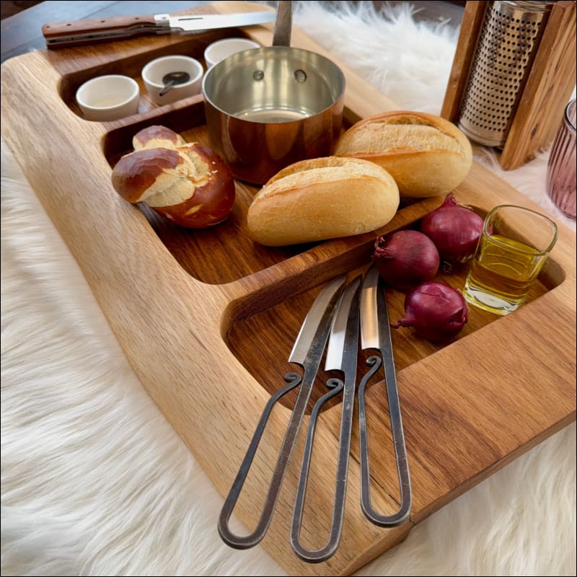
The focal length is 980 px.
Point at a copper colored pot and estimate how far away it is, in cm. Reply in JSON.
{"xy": [272, 109], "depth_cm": 83.1}
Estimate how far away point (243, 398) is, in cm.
61.5
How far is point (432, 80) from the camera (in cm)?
92.6
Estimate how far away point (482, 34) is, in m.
0.805
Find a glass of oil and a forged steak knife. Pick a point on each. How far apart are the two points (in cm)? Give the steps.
Glass of oil: pixel (508, 257), depth ~ 66.4 cm
Forged steak knife: pixel (347, 367), depth ~ 62.0 cm
Offset across the image ~ 13.2 cm
Depth offset = 66.4 - 62.0 = 4.4 cm
Distance = sqrt(offset across the image**2 + depth offset**2) = sqrt(13.2**2 + 4.4**2) = 13.9 cm
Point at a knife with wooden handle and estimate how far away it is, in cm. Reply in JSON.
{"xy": [141, 26], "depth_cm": 89.9}
